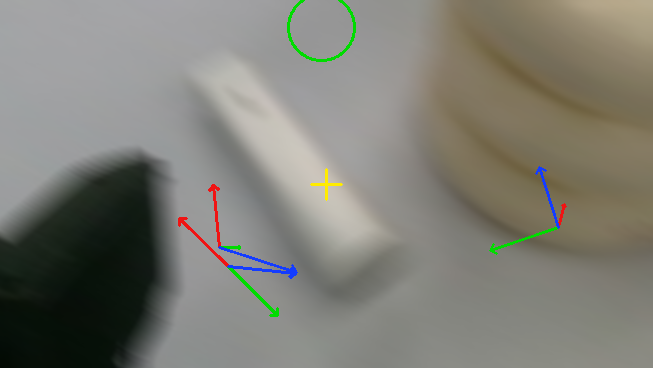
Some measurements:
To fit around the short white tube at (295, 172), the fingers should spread 2.1 cm.
